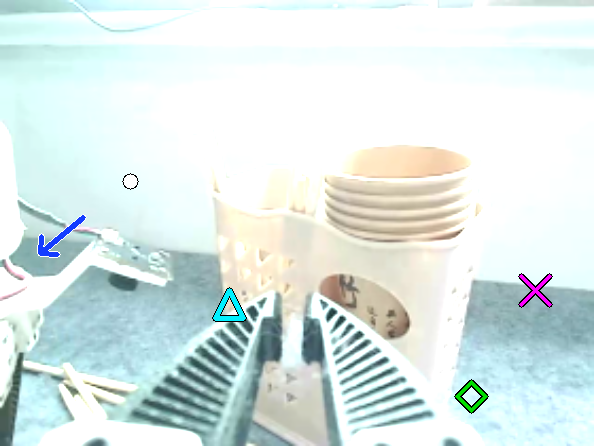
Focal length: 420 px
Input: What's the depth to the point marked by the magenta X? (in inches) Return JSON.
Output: {"result_in": 17.7}
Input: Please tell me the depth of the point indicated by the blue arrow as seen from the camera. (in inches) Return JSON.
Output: {"result_in": 21.1}
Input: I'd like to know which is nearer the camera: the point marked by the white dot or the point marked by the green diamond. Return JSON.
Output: {"result": "point marked by the green diamond"}
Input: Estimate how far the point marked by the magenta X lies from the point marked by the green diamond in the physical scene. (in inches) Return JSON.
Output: {"result_in": 7.8}
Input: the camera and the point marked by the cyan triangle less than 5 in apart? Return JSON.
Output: {"result": false}
